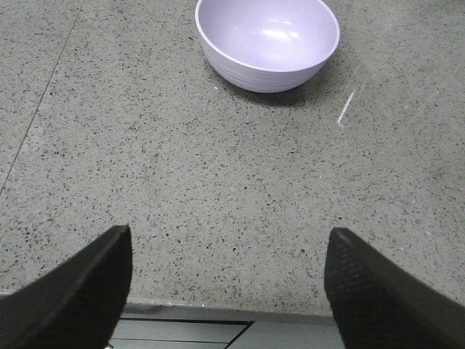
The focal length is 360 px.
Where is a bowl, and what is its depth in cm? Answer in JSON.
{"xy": [267, 46], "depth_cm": 38.5}
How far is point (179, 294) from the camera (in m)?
0.253
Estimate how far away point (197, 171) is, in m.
0.307
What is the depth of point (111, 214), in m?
0.279
